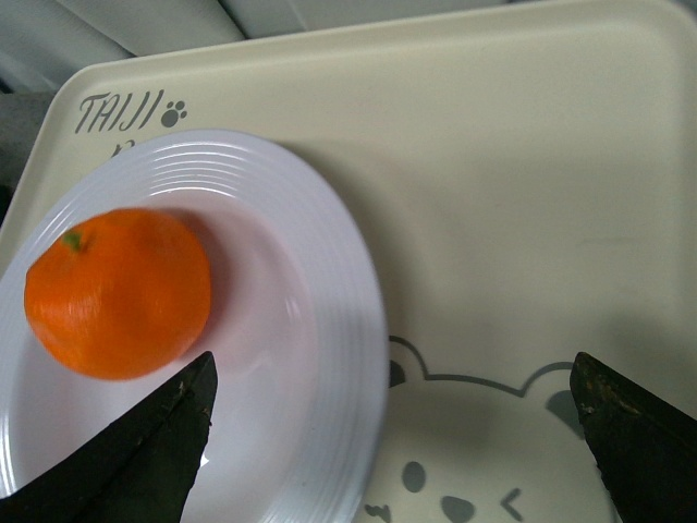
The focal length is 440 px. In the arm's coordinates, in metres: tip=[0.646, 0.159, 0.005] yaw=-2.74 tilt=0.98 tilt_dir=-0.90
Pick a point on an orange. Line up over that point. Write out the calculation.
Orange: pixel (117, 294)
Going straight down, the gripper lands at: (439, 399)
Offset right in the picture ≈ -0.106 m
Offset up in the picture ≈ 0.033 m
Picture right, in the arm's axes = (cos(yaw), sin(yaw)) = (cos(-2.74), sin(-2.74)) = (-0.920, -0.391)
Picture up, in the arm's axes = (-sin(yaw), cos(yaw)) = (0.391, -0.920)
Move = offset right × picture right + offset up × picture up = -0.106 × (-0.920, -0.391) + 0.033 × (0.391, -0.920) = (0.110, 0.011) m
New position = tip + move = (0.646, 0.159) + (0.110, 0.011) = (0.756, 0.170) m
Distance to move = √(0.110² + 0.011²) = 0.111 m
Already lined up (within 0.02 m)? 0.111 ≥ 0.02, so no
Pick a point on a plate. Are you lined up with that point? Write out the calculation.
Plate: pixel (296, 332)
Going straight down, the gripper lands at: (439, 399)
Offset right in the picture ≈ -0.060 m
Offset up in the picture ≈ 0.029 m
Picture right, in the arm's axes = (cos(yaw), sin(yaw)) = (cos(-2.74), sin(-2.74)) = (-0.920, -0.391)
Picture up, in the arm's axes = (-sin(yaw), cos(yaw)) = (0.391, -0.920)
Move = offset right × picture right + offset up × picture up = -0.060 × (-0.920, -0.391) + 0.029 × (0.391, -0.920) = (0.067, -0.003) m
New position = tip + move = (0.646, 0.159) + (0.067, -0.003) = (0.713, 0.156) m
Distance to move = √(0.067² + (-0.003)²) = 0.067 m
Lined up (within 0.02 m)? 0.067 ≥ 0.02, so no
